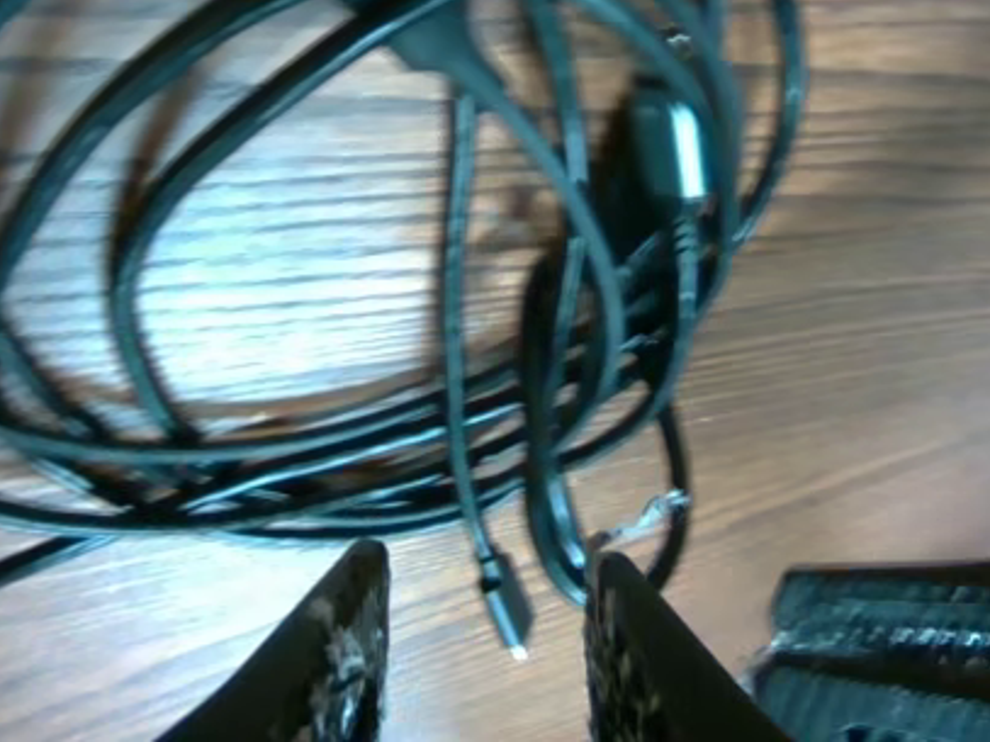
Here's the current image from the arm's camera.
Input: move needed by the fingertips to reach the plug located at (507, 599), gripper frame
Output: right by 0.1 inches, down by 3.1 inches, forward by 2.9 inches
